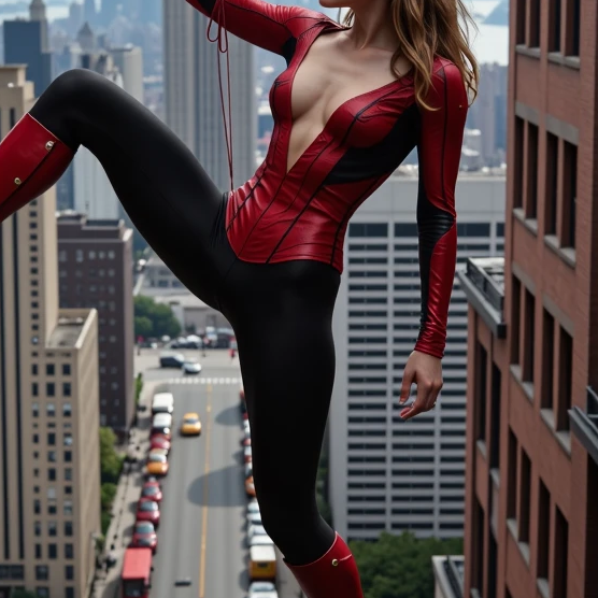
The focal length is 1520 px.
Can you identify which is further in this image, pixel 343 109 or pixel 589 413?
pixel 589 413

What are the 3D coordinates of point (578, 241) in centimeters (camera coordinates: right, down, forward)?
(426, -88, 2330)

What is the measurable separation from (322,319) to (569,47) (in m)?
17.3

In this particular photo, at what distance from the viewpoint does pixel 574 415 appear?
2241 cm

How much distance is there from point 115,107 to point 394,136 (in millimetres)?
1483

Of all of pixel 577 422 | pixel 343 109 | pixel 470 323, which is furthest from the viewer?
pixel 470 323

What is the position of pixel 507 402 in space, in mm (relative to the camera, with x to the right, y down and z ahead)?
(4020, 1996, 29686)

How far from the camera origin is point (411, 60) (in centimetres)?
791

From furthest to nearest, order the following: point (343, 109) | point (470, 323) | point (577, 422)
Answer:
point (470, 323), point (577, 422), point (343, 109)

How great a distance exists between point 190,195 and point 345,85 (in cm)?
100

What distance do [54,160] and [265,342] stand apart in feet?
4.96

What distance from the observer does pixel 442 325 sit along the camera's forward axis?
8.23 m

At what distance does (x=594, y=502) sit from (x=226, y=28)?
15.2 meters

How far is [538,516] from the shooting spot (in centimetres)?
2622

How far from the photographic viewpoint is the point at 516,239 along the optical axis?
28.3 metres

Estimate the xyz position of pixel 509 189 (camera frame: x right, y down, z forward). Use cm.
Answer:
(401, -208, 2898)

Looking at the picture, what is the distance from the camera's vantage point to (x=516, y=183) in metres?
28.7

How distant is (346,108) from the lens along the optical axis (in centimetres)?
785

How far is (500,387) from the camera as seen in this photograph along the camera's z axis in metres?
31.0

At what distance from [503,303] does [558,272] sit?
507 cm

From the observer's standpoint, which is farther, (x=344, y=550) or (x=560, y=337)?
(x=560, y=337)

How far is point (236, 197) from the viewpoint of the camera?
26.4 feet

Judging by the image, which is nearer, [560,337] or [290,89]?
[290,89]
